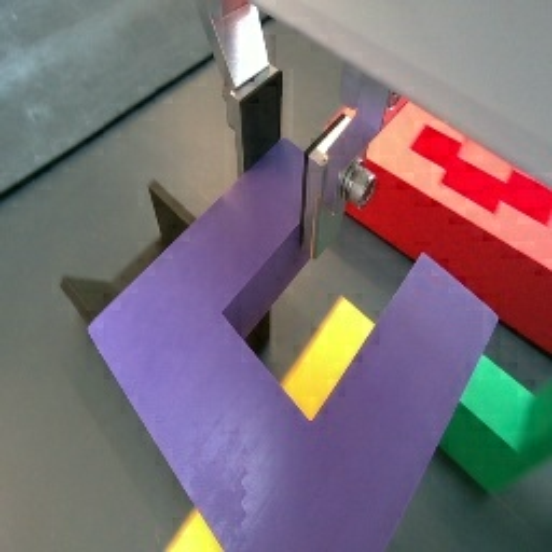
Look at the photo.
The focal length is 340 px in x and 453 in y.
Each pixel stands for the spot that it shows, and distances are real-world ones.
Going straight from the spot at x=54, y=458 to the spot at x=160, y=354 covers one hundred fifty-one millimetres.
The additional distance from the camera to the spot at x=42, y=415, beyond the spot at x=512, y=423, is forty-eight millimetres.
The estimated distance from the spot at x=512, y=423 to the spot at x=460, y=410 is twenty-five millimetres.
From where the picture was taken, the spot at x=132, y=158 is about three hundred fifty-one millimetres away.
